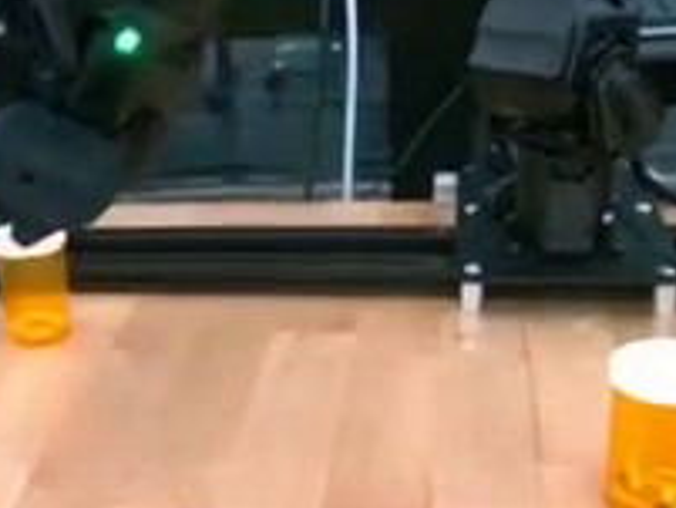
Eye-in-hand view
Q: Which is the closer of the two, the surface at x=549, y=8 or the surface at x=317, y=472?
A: The surface at x=317, y=472.
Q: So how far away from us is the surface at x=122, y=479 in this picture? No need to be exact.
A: 50 cm.
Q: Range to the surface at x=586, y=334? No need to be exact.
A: 64 cm.
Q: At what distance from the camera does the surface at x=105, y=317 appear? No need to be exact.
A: 68 cm.
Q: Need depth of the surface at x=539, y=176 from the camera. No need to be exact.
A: 69 cm.
